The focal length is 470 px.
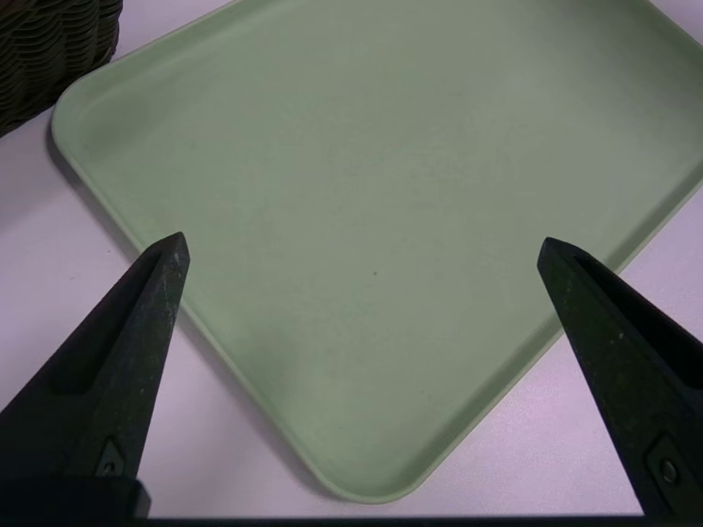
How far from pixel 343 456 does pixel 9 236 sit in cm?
19.8

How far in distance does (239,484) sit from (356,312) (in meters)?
0.098

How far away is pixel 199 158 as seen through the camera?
0.259 meters

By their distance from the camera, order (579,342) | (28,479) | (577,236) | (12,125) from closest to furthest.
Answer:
(28,479) → (579,342) → (12,125) → (577,236)

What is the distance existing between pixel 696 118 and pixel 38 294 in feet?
1.379

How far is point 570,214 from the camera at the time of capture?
0.288 meters

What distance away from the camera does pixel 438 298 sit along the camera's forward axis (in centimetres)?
25.5

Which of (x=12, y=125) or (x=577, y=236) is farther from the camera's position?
(x=577, y=236)

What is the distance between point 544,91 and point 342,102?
0.138 meters

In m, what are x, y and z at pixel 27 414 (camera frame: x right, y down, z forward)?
(-0.048, 0.022, 0.066)

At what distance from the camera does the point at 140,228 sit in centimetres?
24.0

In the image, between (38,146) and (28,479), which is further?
(38,146)

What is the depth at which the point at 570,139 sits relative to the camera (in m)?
0.308

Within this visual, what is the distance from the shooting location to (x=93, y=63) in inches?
10.00

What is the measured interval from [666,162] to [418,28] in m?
0.184

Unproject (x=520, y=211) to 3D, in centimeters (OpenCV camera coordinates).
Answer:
(9.9, -3.1, 28.3)

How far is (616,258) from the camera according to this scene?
28.1 centimetres

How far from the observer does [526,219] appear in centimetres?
28.2

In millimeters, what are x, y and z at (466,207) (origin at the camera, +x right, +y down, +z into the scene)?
(66, -32, 278)

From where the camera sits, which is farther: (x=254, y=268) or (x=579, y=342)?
(x=254, y=268)

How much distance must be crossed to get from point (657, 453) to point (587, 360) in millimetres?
25

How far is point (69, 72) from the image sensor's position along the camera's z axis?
0.242 m

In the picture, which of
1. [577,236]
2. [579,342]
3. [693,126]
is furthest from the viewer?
[693,126]
